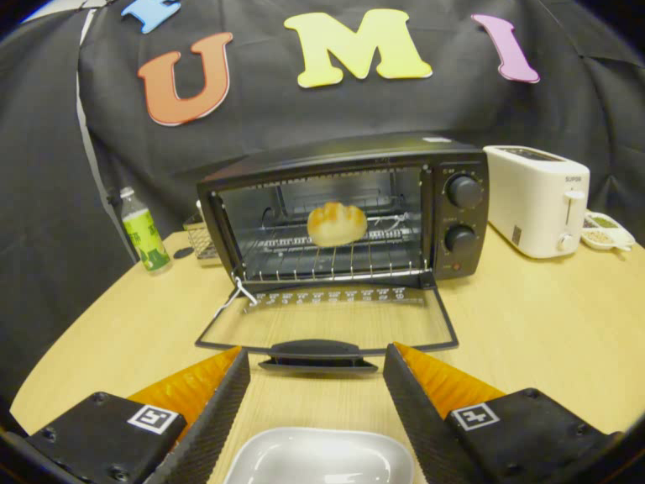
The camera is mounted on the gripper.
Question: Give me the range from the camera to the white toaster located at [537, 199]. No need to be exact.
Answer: ~28 centimetres

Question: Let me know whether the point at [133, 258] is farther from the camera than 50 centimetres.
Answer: Yes

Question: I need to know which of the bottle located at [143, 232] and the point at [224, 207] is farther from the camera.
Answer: The bottle located at [143, 232]

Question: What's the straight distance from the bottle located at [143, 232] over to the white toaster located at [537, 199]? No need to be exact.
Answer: ~66 centimetres

